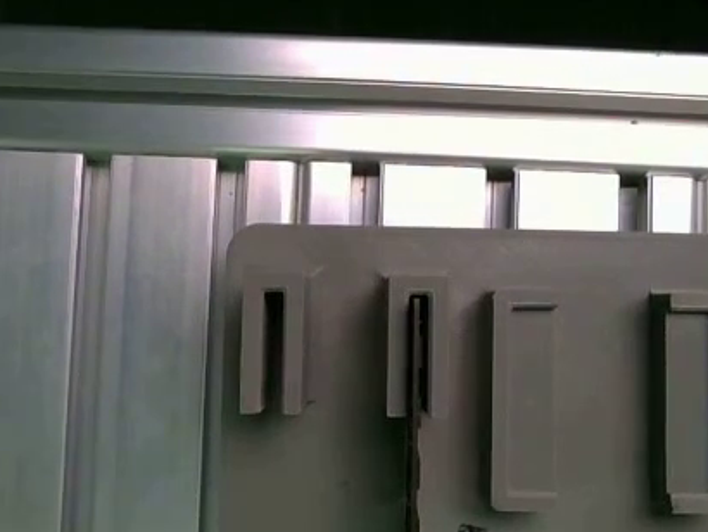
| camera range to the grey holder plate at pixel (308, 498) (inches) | 7.4 |
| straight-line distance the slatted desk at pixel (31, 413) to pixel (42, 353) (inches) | 0.7 |
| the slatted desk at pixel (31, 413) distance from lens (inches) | 7.6 |
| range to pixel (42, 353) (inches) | 7.7 |
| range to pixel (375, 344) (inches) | 7.5 |
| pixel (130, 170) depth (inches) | 7.8 |
